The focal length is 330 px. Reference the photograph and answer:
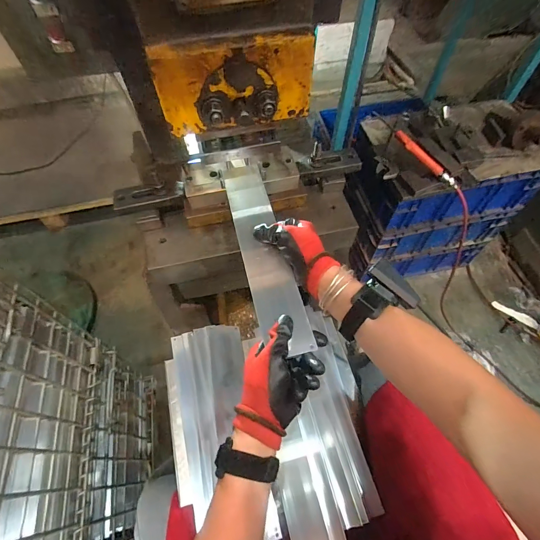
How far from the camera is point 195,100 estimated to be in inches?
13.87

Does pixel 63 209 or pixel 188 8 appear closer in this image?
pixel 188 8

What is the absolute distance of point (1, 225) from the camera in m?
1.287

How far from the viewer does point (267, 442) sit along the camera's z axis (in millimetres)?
336

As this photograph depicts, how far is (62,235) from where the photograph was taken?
4.566 feet

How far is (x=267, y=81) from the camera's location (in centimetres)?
35.4

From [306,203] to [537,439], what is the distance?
42.0 centimetres

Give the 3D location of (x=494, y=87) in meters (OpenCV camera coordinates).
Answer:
(0.953, -0.778, 1.382)

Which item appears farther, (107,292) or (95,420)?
(107,292)

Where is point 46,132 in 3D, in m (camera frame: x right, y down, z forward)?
(-0.992, -0.608, 1.442)

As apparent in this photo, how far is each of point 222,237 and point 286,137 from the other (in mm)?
261

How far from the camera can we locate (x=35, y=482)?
0.447 metres

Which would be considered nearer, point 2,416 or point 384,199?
point 2,416

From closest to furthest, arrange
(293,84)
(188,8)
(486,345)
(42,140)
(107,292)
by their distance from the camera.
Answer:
(188,8) < (293,84) < (486,345) < (107,292) < (42,140)

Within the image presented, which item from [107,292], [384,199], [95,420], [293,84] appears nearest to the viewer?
[293,84]

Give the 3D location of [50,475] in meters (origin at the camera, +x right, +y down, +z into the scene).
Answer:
(-0.323, 0.303, 0.479)

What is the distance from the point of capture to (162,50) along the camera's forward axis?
12.34 inches

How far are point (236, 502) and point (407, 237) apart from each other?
0.939 metres

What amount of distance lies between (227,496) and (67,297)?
3.659 feet

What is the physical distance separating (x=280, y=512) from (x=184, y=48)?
1.975 feet

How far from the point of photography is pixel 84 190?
1.396 meters

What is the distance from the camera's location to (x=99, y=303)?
1.242 metres

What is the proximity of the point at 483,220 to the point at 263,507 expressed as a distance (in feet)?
3.564
